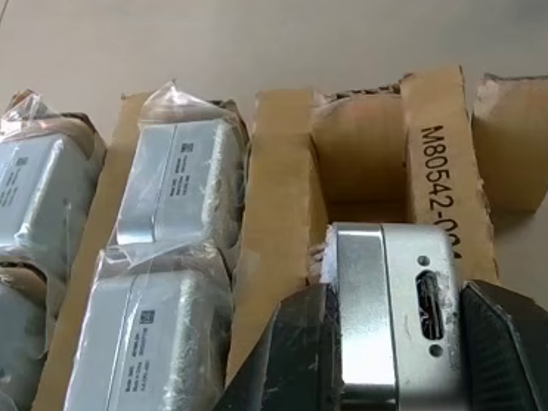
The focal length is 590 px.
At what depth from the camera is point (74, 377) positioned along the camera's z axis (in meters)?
0.123

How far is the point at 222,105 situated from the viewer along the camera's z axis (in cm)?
16.6

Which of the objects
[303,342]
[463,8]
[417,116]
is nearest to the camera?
[303,342]

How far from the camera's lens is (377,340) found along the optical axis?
0.092 metres

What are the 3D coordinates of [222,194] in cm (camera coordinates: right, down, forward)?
(-1.3, -0.3, 15.0)

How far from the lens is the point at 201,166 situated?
0.152 m

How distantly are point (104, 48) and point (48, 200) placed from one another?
12.9 cm

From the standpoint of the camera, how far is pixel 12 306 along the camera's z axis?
146 millimetres

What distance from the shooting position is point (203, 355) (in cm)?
12.5

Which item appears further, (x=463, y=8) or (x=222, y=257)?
(x=463, y=8)

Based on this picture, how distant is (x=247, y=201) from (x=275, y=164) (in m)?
0.014

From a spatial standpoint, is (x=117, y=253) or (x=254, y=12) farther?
(x=254, y=12)

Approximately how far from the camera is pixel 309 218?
15.2 centimetres

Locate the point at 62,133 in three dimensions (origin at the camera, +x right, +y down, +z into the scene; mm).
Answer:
(-60, -20, 174)

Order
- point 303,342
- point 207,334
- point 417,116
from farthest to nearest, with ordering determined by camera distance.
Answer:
1. point 417,116
2. point 207,334
3. point 303,342

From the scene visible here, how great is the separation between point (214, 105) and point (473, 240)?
7.9 cm

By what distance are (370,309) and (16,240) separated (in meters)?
0.096

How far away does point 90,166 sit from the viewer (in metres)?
0.180

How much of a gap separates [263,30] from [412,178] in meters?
0.127

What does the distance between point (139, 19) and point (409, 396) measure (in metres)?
0.235

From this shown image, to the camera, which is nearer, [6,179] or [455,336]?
[455,336]

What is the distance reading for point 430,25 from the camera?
0.758 feet

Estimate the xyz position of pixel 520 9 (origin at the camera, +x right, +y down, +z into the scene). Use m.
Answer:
(0.098, -0.078, 0.227)
